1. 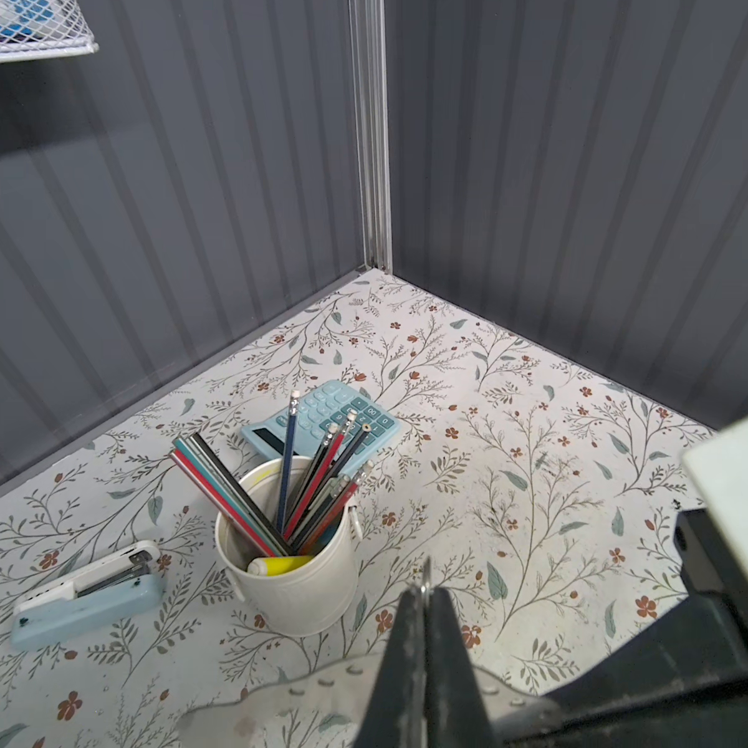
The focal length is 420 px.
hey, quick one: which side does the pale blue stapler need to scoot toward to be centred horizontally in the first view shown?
right

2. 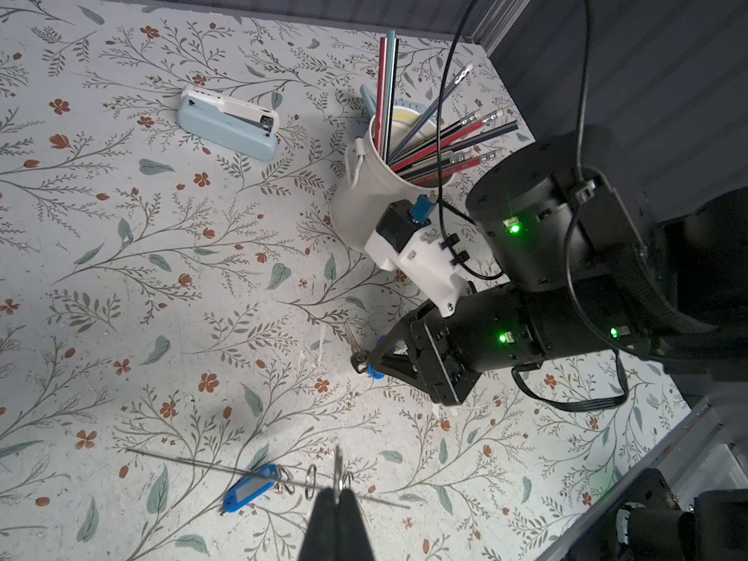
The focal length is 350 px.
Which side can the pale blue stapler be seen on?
left

